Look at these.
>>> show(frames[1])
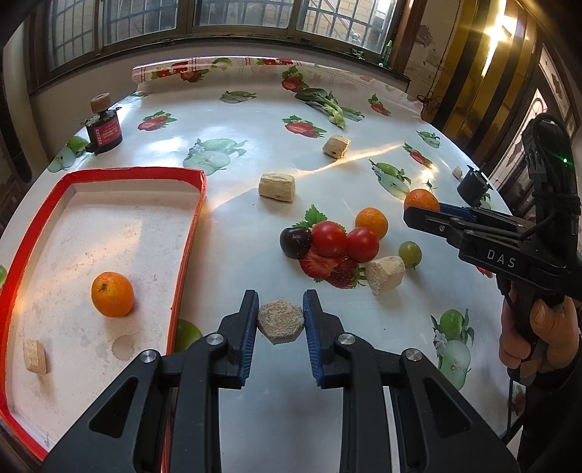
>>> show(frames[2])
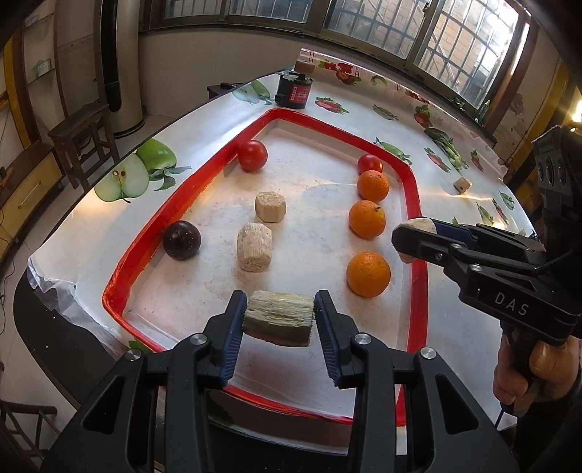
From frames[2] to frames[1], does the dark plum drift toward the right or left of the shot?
Right.
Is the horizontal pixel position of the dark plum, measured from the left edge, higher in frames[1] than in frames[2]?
Yes.
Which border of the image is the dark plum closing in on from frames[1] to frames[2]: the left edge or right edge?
Left edge.
